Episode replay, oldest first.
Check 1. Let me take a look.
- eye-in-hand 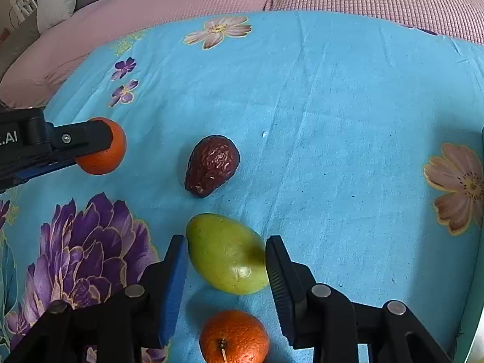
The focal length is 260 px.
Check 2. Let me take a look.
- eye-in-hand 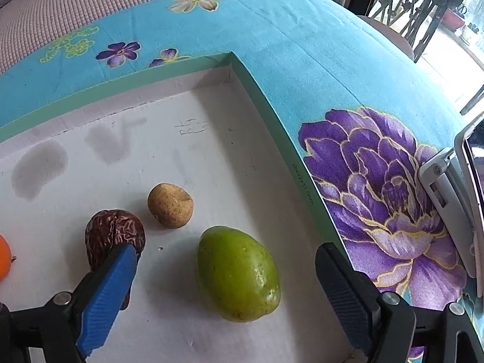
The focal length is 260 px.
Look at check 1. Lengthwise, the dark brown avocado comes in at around 46 mm.
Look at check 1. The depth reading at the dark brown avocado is 168 mm.
